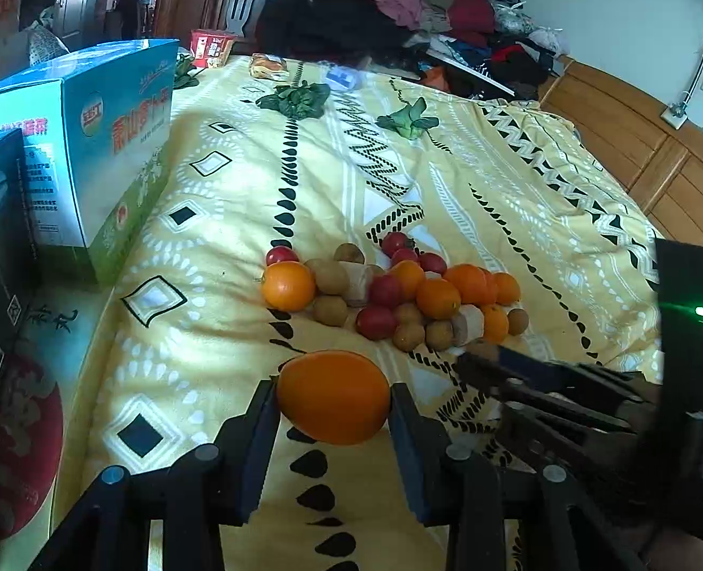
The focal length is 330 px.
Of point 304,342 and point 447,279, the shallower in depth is point 304,342.
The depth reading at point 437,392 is twenty-one centimetres.
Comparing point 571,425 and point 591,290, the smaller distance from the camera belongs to point 571,425.
